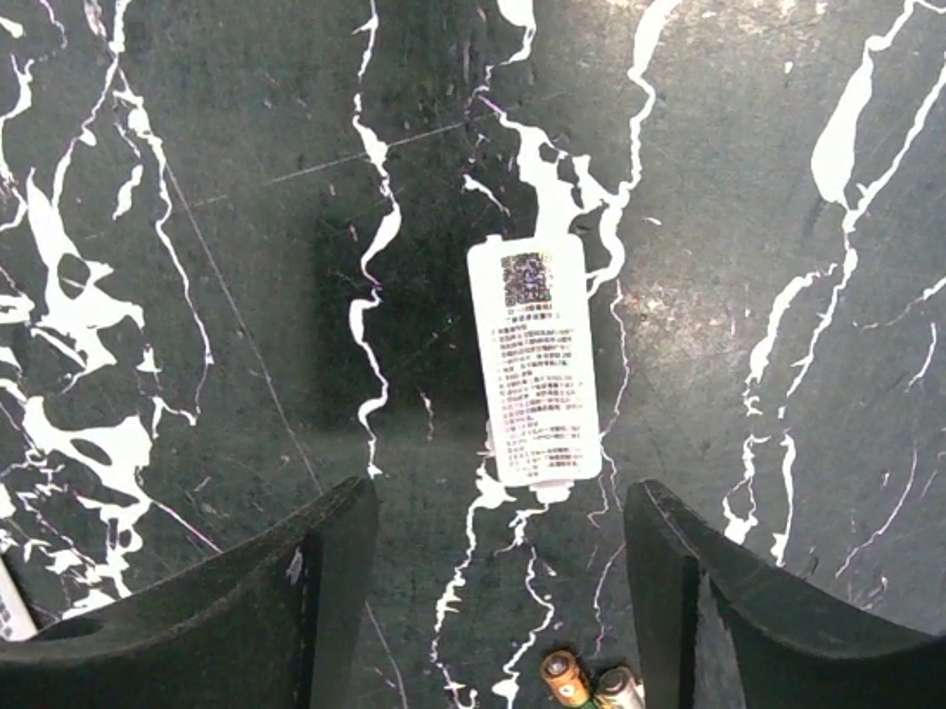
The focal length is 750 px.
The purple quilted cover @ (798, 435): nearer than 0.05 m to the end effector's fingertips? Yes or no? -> No purple quilted cover visible
Point to a small white labelled cover, then give the depth in m. -> (535, 360), 0.17 m
